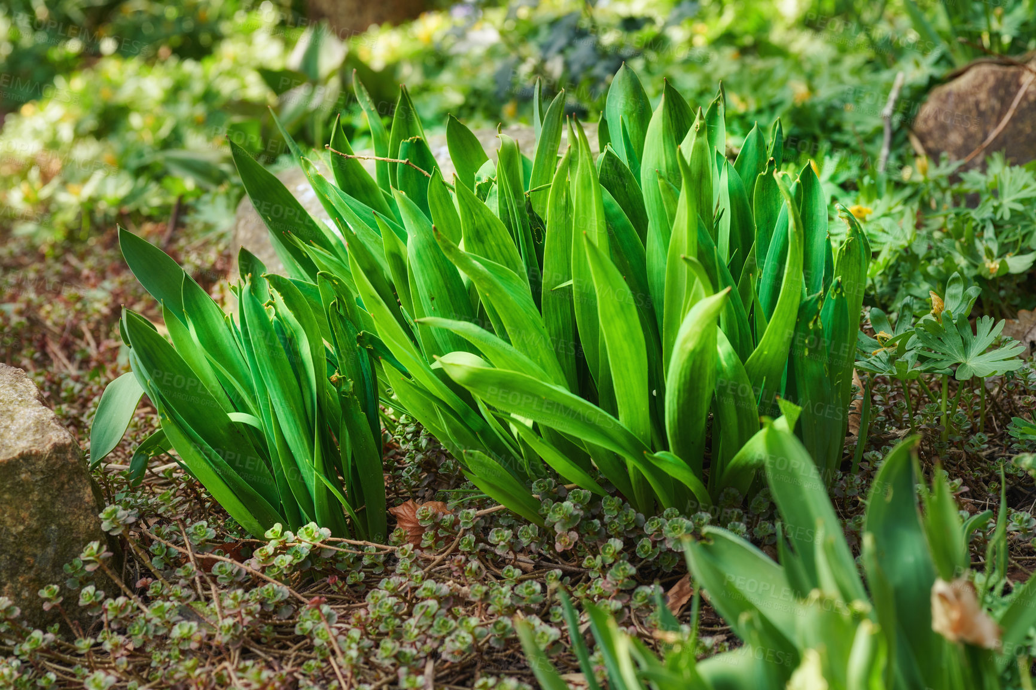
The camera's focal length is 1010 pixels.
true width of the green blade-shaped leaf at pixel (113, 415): 0.9 inches.
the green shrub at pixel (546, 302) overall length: 17.7 inches.
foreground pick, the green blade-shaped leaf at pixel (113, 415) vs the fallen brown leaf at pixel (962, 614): The fallen brown leaf.
